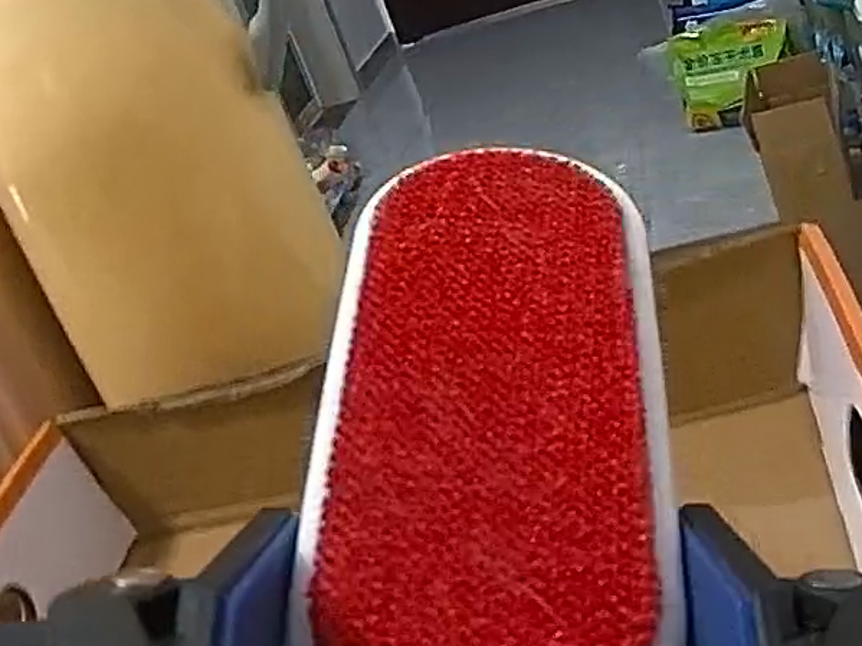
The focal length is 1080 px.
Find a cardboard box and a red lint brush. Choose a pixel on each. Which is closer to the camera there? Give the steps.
Cardboard box: at (799, 445), depth: about 37.3 cm
Red lint brush: at (487, 594), depth: about 12.0 cm
Comparison: 12.0 < 37.3
Closer: red lint brush
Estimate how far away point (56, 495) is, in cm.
42.1
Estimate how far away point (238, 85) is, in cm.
44.7
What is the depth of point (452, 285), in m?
0.161
